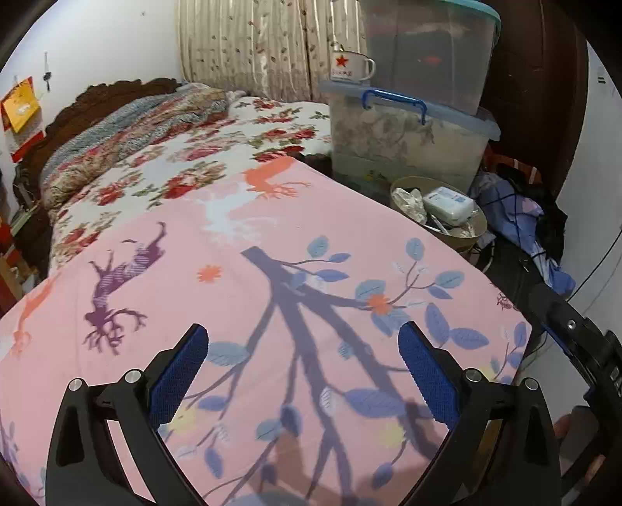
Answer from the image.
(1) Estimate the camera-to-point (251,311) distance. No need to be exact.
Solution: approximately 10 inches
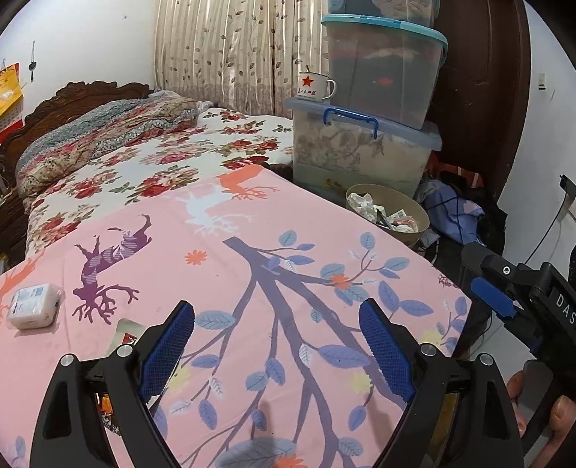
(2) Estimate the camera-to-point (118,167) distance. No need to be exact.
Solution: approximately 32 inches
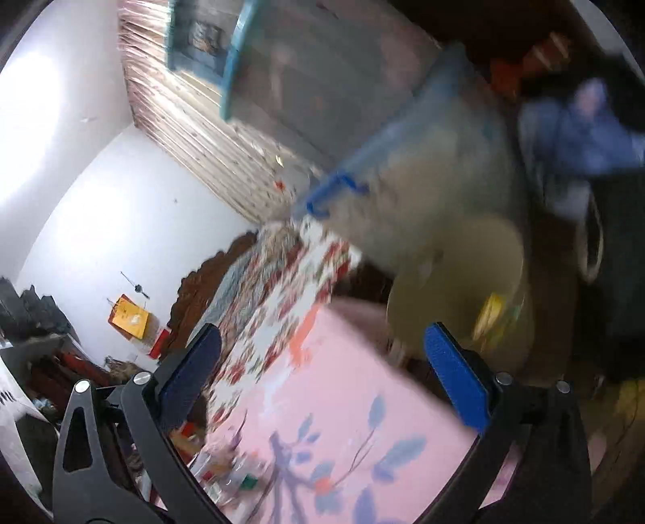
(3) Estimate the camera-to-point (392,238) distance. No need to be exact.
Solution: approximately 20 inches
